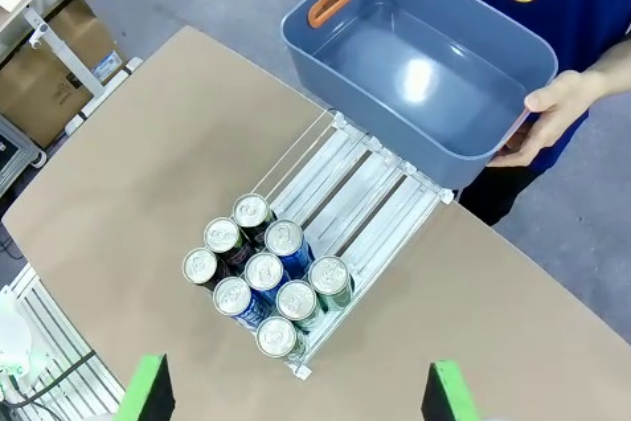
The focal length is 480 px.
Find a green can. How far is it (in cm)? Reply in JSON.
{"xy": [331, 278], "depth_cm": 60.4}
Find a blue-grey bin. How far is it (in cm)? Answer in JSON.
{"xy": [433, 72], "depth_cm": 56.0}
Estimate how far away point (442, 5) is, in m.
0.51
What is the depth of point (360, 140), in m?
0.80
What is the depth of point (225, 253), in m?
0.67
